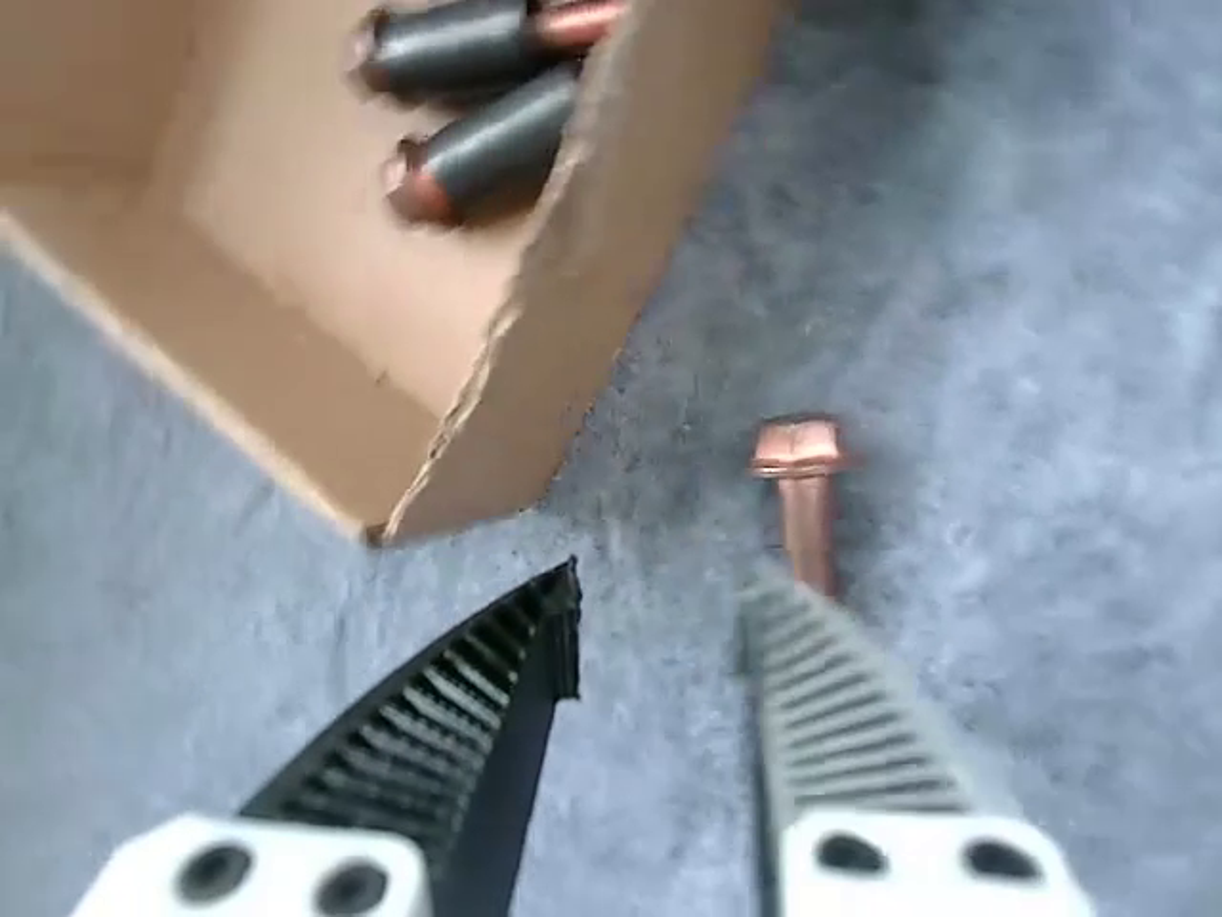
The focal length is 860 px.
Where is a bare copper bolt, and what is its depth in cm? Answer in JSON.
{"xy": [800, 488], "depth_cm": 15.2}
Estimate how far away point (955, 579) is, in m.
0.15
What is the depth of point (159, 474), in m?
0.25
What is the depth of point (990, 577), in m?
0.14
